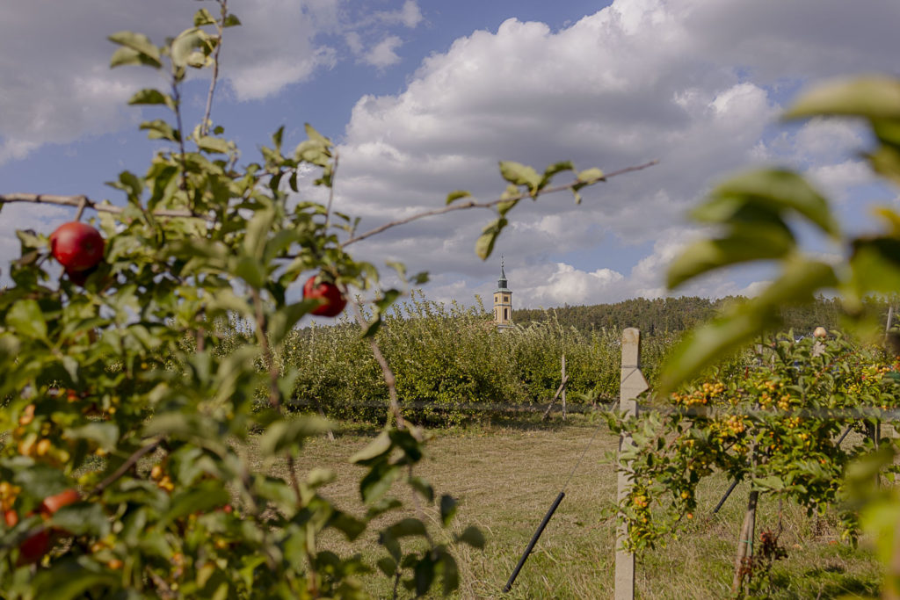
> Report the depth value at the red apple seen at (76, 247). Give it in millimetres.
The depth is 1089 millimetres.
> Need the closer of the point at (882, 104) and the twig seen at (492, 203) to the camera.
Pretty sure it's the point at (882, 104).
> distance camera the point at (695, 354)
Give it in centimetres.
Maybe 90.3 centimetres.
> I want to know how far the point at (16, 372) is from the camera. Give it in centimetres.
Depth: 103.6 centimetres.
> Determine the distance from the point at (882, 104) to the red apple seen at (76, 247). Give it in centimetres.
Best guess: 100.1 centimetres.
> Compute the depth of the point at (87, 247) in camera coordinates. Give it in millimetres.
Roughly 1093 millimetres.
